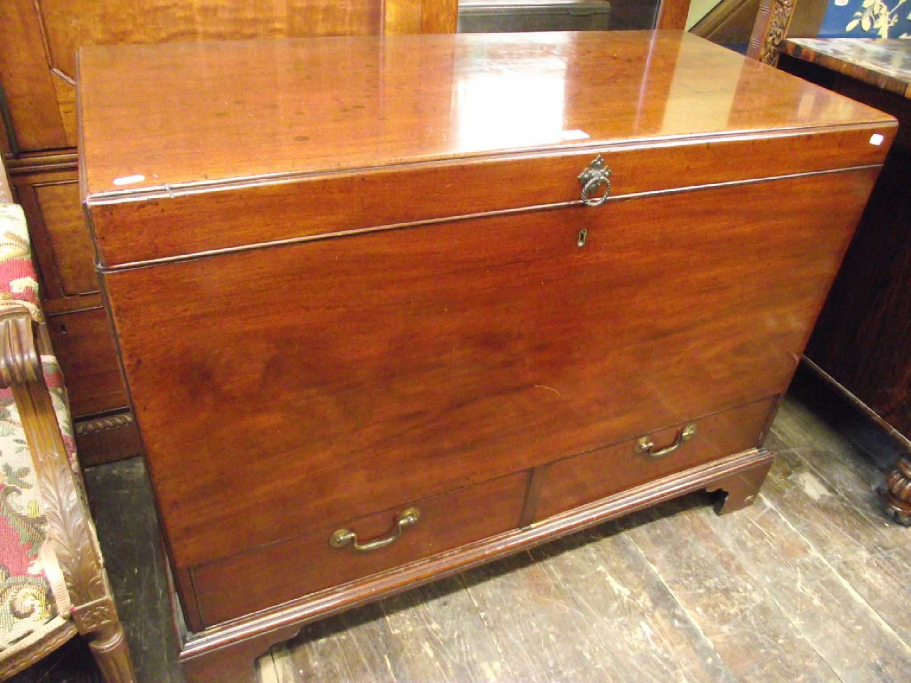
Report the depth value at the chest rising lid.
Answer: 1.51 meters, roughly.
Find the depth of the chest front panel.
Answer: Around 1.61 meters.
What's the distance between the chest rising lid at 428,129 and the chest front panel at 460,350?
Answer: Approximately 0.33 meters.
